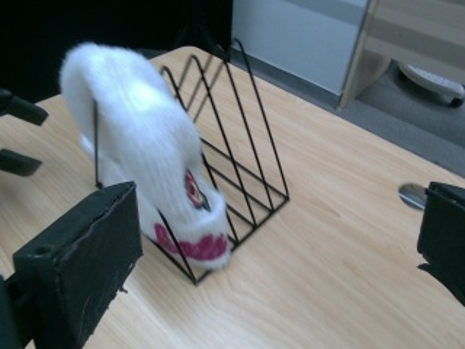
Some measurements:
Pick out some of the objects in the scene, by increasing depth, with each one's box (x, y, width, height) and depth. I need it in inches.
1. white plush toy: [60, 44, 170, 225]; 9.2 in
2. black wire rack: [153, 39, 136, 246]; 17.9 in

